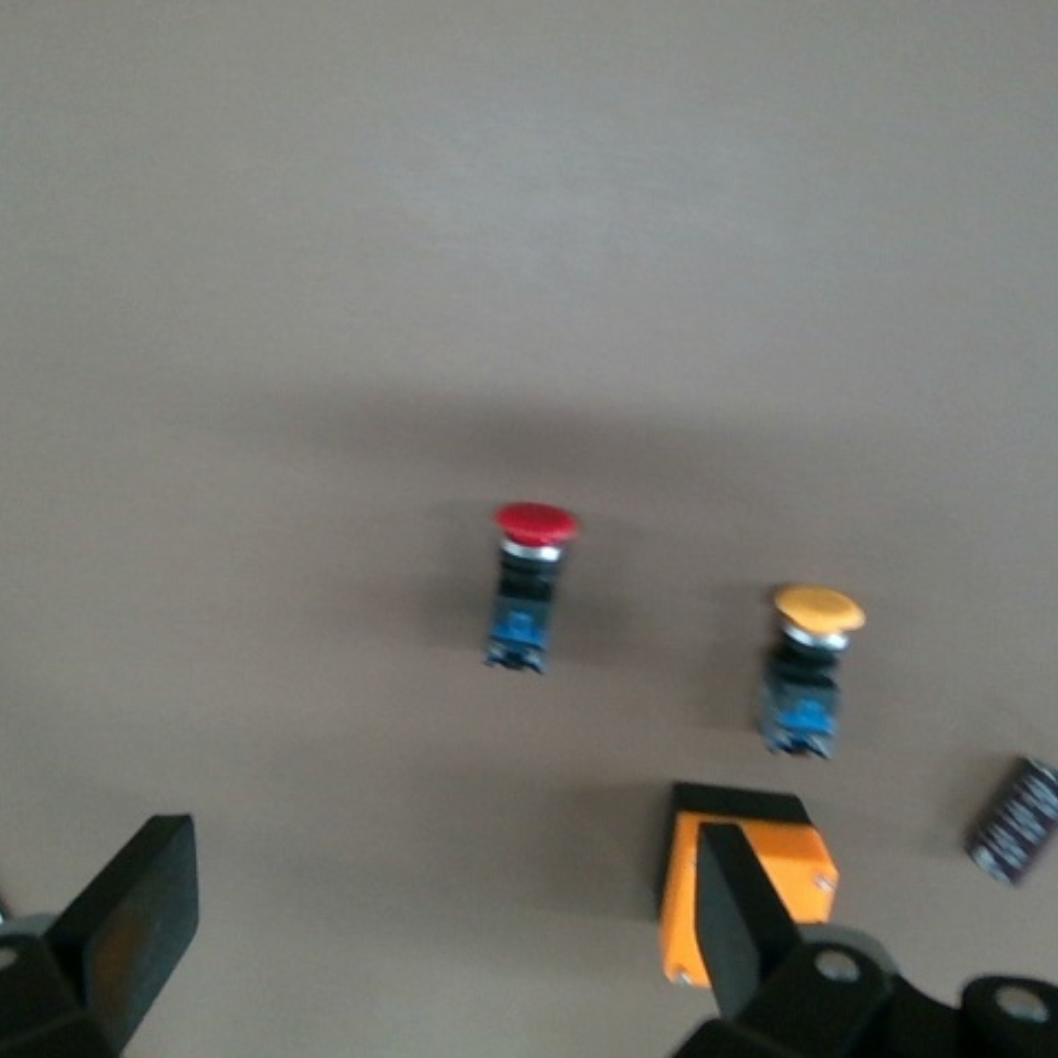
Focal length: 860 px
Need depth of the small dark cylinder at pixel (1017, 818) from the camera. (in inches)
approximately 17.3 in
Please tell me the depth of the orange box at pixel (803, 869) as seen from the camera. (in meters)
approximately 0.408 m
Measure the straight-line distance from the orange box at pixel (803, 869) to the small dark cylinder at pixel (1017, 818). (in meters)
approximately 0.127 m
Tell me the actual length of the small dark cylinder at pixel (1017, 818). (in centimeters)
approximately 6.5 cm
